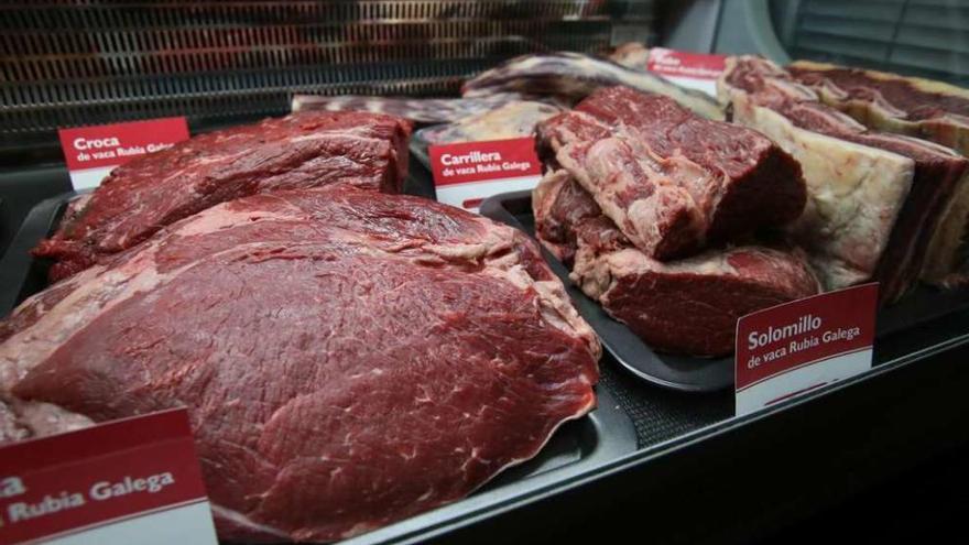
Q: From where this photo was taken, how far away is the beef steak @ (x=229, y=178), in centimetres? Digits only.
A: 50.5
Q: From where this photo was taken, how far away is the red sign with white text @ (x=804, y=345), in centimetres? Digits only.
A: 45.1
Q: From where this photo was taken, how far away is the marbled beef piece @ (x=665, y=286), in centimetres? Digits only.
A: 50.4
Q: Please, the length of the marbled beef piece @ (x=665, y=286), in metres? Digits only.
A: 0.191
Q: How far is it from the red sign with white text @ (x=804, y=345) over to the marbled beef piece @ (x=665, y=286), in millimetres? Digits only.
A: 93
